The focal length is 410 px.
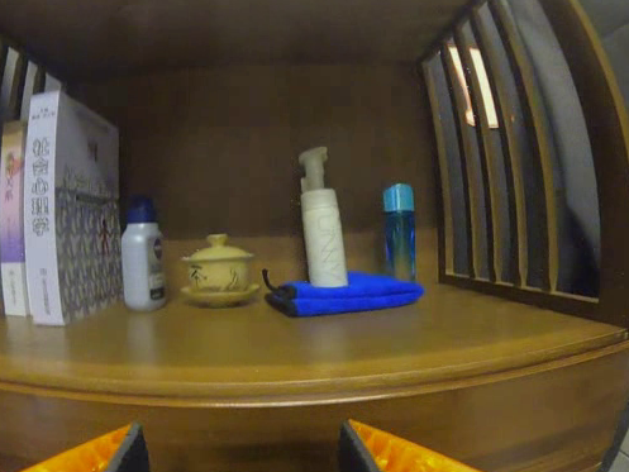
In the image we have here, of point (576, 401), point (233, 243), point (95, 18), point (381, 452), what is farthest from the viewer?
point (233, 243)

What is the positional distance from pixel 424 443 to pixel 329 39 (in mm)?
474

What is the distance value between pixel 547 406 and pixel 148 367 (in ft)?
0.734

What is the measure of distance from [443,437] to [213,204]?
1.326 ft

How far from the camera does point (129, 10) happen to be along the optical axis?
0.324 metres

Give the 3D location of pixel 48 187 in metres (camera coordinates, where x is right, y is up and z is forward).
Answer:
(-0.211, 0.048, 0.282)

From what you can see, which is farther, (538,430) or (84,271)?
(84,271)

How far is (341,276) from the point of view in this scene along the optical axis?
0.431 meters

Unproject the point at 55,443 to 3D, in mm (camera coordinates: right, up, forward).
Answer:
(-127, -122, 154)

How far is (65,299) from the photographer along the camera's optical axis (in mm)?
290

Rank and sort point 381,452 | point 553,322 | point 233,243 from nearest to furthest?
1. point 381,452
2. point 553,322
3. point 233,243

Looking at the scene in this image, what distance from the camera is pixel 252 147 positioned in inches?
19.93

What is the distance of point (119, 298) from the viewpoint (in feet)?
1.349

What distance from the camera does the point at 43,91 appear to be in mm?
395

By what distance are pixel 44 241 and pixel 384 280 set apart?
309mm

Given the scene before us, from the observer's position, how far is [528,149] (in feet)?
1.063

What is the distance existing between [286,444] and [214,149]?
0.421 m

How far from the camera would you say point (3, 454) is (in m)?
0.149

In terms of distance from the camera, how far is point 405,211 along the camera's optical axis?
16.93 inches

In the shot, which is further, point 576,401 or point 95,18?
point 95,18

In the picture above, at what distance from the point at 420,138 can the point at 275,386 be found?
0.454 meters

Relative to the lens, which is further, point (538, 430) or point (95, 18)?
point (95, 18)

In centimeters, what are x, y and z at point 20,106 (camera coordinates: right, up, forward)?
(-30.7, 16.8, 34.4)
